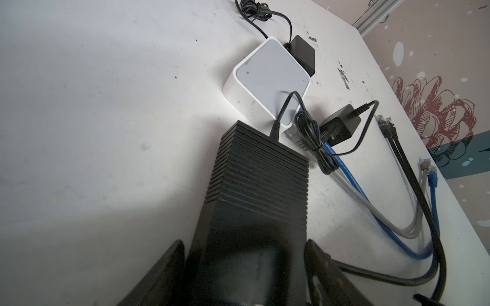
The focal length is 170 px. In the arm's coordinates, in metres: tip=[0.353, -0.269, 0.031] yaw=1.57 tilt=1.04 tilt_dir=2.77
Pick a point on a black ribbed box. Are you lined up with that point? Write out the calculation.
Black ribbed box: pixel (245, 264)
Spot straight below the gripper: (242, 248)
Gap right in the image ≈ -0.004 m
Gap up in the image ≈ -0.006 m
Image right, in the arm's axes = (cos(yaw), sin(yaw)) = (cos(1.57), sin(1.57)) = (0.001, 1.000)
Image up, in the arm's axes = (-sin(yaw), cos(yaw)) = (-1.000, 0.001)
Move = gap right × image right + gap up × image up = -0.004 × (0.001, 1.000) + (-0.006) × (-1.000, 0.001) = (0.006, -0.004) m
New position = tip + move = (0.353, -0.269) + (0.006, -0.004) = (0.359, -0.273) m
Distance to move = √(0.006² + (-0.004)²) = 0.007 m
Lined up (within 0.02 m)? 0.007 < 0.02, so yes
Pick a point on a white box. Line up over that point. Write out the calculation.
White box: pixel (269, 74)
Spot straight below the gripper: (242, 248)
Gap right in the image ≈ 0.027 m
Gap up in the image ≈ 0.135 m
Image right, in the arm's axes = (cos(yaw), sin(yaw)) = (cos(1.57), sin(1.57)) = (0.001, 1.000)
Image up, in the arm's axes = (-sin(yaw), cos(yaw)) = (-1.000, 0.001)
Move = gap right × image right + gap up × image up = 0.027 × (0.001, 1.000) + 0.135 × (-1.000, 0.001) = (-0.135, 0.027) m
New position = tip + move = (0.353, -0.269) + (-0.135, 0.027) = (0.218, -0.242) m
Distance to move = √((-0.135)² + 0.027²) = 0.138 m
Lined up before moving (within 0.02 m)? 0.138 ≥ 0.02, so no
